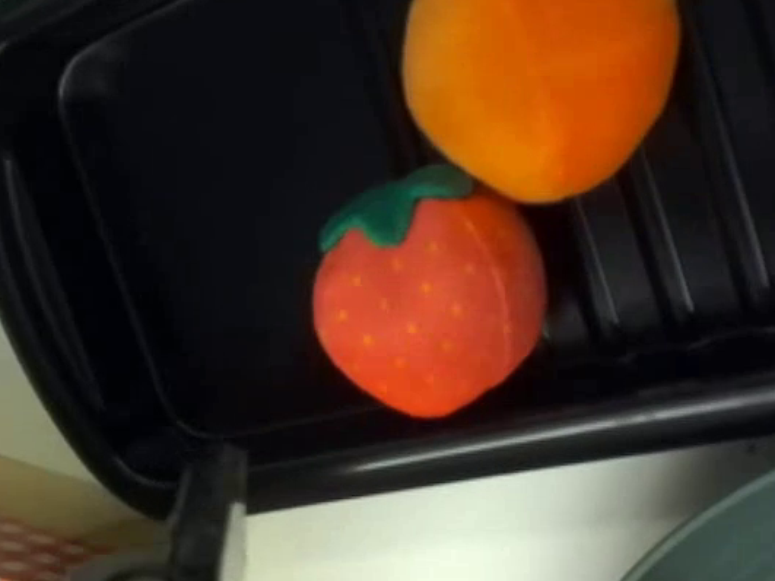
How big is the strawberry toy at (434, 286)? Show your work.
Real size ~ 5.0 cm
Opposite edges: (330, 356), (527, 225)
Size in the image = sqrt((527 - 330)**2 + (356 - 225)**2) = 237 px
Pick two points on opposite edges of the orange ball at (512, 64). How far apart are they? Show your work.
Real size ~ 5.2 cm
Opposite edges: (403, 64), (675, 64)
Size in the image = 675 - 403 = 272 px
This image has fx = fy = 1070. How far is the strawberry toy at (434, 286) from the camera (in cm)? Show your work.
Distance = focal length * real size / size in the image = 1070 * 5.0 / 237 = 22.6 cm
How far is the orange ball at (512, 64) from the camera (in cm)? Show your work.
Distance = focal length * real size / size in the image = 1070 * 5.2 / 272 = 20.5 cm
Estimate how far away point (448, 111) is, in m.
0.211
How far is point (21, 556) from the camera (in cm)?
26.4
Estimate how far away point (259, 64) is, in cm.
27.4
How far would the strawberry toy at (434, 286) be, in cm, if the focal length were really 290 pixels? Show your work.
Distance = focal length * real size / size in the image = 290 * 5.0 / 237 = 6.1 cm
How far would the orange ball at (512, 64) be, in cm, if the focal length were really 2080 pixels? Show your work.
Distance = focal length * real size / size in the image = 2080 * 5.2 / 272 = 39.8 cm
